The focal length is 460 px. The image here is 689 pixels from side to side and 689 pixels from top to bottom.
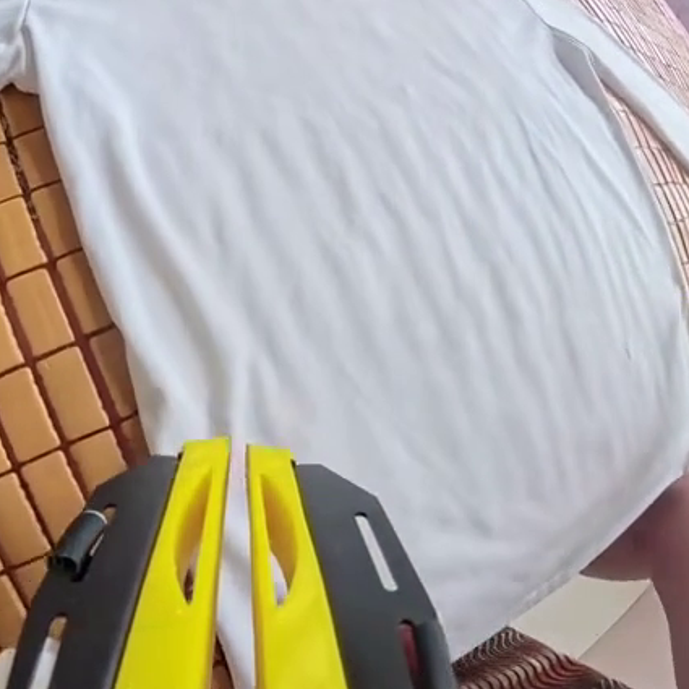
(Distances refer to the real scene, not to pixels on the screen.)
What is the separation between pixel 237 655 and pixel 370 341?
169 millimetres

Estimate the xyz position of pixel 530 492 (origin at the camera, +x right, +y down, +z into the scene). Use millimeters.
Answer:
(120, 86, 268)

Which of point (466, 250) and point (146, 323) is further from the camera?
point (466, 250)

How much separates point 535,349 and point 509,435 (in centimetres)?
6.0

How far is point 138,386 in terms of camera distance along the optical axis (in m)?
0.19

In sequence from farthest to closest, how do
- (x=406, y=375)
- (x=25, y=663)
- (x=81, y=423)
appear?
(x=406, y=375) > (x=81, y=423) > (x=25, y=663)

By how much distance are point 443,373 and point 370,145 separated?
0.14 metres

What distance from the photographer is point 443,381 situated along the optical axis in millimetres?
254

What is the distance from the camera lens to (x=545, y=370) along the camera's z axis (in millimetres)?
291

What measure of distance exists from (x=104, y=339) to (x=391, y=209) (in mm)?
172

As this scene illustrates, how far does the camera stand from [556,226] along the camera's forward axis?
0.33 metres

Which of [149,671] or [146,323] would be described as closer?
[149,671]

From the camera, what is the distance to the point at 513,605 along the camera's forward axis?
0.26m

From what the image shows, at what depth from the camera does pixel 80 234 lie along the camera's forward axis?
0.632ft

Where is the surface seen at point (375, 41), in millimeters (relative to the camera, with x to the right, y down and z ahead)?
(32, -220, 303)

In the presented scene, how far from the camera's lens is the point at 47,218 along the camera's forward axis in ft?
0.63

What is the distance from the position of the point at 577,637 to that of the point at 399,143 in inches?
53.66

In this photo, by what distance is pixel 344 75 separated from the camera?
28.1 cm

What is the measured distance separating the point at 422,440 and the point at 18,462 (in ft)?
0.66

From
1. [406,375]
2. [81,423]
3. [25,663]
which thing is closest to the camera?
[25,663]

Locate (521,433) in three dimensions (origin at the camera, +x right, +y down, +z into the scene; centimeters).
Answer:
(11.0, 5.0, 27.2)

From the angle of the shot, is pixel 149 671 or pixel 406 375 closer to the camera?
pixel 149 671

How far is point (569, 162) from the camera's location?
0.36m
